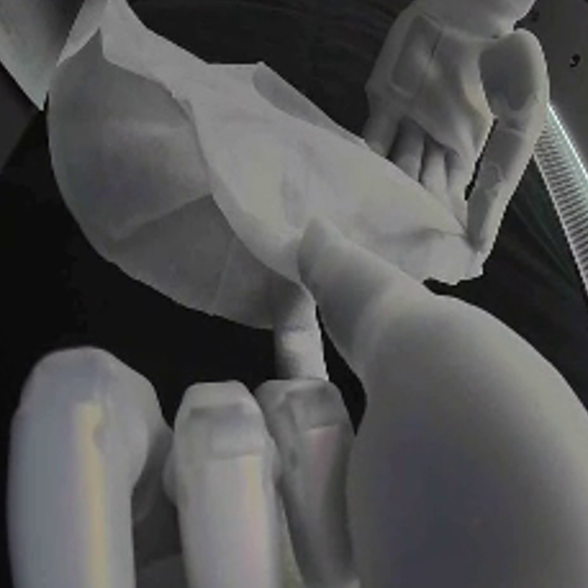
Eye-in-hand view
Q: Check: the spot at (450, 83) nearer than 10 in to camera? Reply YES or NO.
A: YES
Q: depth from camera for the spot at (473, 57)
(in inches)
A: approx. 6.7 in
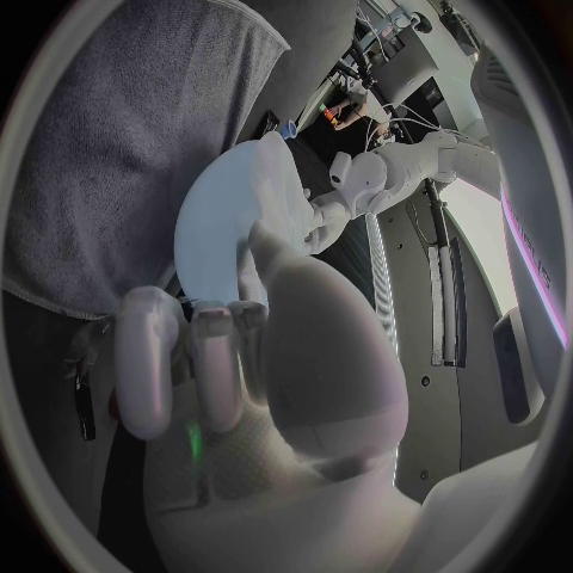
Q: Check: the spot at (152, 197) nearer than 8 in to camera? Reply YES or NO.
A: YES
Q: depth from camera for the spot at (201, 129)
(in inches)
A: approx. 4.4 in
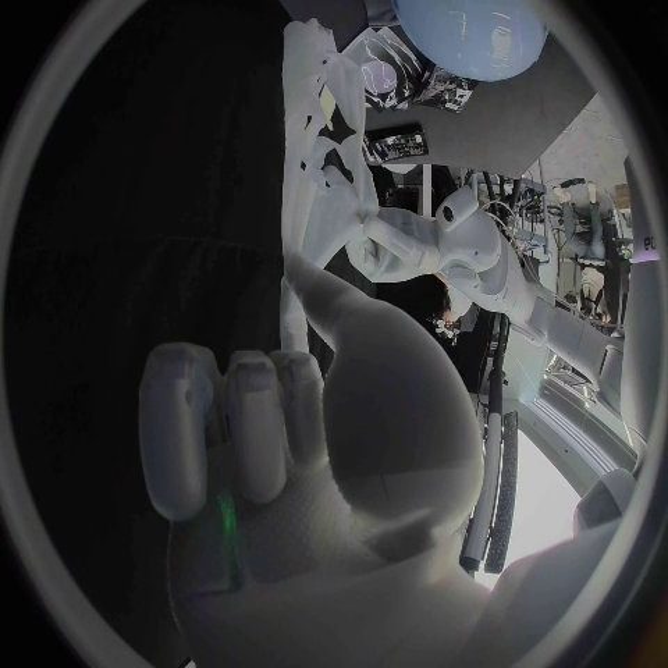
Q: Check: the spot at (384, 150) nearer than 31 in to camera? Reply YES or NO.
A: YES
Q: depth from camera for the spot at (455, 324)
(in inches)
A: approx. 67.4 in
